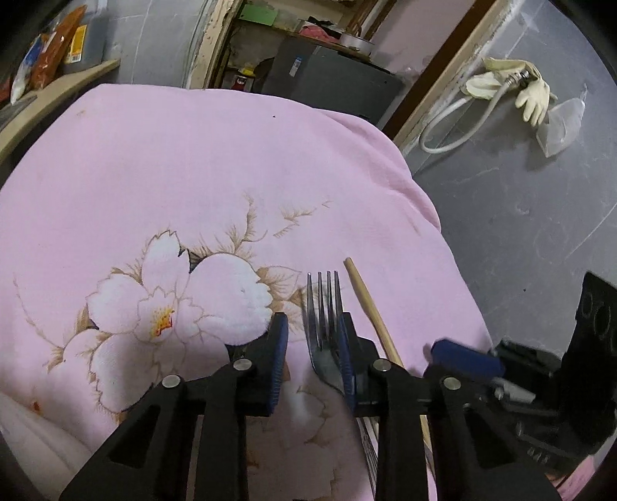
[request] Estimate, in the real 3D scene, the distance from the white hose at pixel <476, 133> to the spot at <132, 170>.
[reply] 92.0 cm
[request] In this picture, how far from the camera is the spot at <238, 306>?
[reply] 11.5 cm
[request] Is the spot at <416, 286> further back in the scene than the white hose at pixel <476, 133>?
[reply] no
[request] Is the spot at <349, 289> or the spot at <373, 203> the nearer one?
[reply] the spot at <349, 289>
